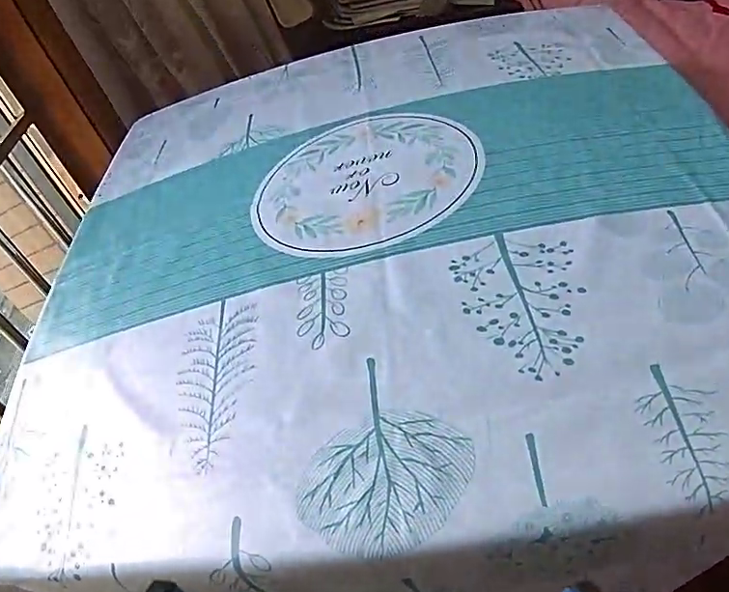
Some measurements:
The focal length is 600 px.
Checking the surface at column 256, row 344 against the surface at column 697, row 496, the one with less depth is the surface at column 697, row 496.
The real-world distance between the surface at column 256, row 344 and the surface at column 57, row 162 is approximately 80.8 centimetres.
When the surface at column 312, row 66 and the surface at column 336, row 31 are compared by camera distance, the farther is the surface at column 336, row 31.
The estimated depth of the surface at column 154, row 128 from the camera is 74.7 centimetres.
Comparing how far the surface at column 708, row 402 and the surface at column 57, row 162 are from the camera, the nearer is the surface at column 708, row 402.
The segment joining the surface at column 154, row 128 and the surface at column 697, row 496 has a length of 74.6 centimetres.
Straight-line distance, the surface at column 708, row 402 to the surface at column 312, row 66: 62.0 centimetres.
